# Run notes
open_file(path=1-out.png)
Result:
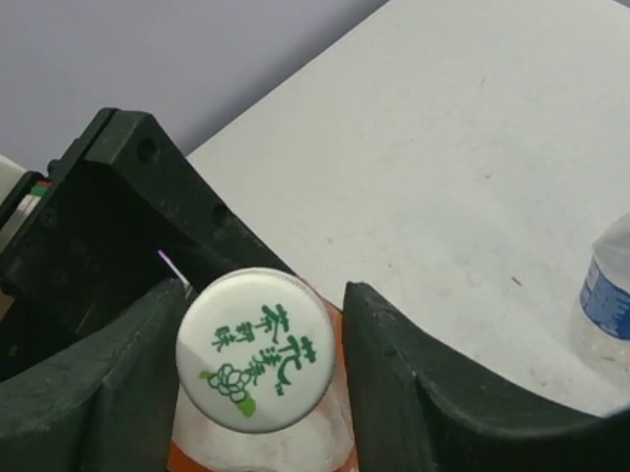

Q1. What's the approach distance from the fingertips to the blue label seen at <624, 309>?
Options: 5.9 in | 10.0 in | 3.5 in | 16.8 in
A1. 5.9 in

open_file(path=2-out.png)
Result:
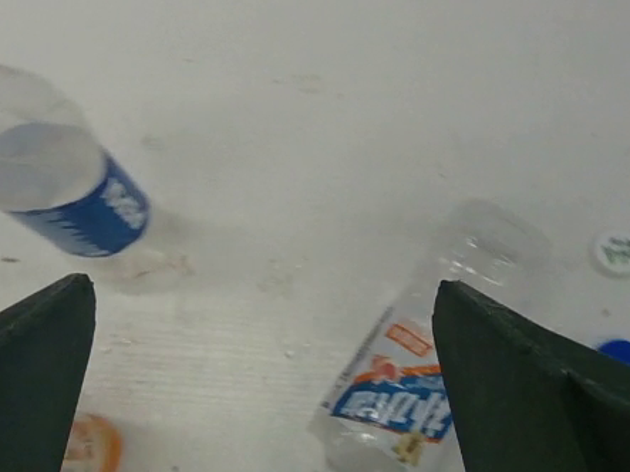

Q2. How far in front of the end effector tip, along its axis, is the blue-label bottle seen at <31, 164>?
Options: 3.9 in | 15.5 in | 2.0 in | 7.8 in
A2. 3.9 in

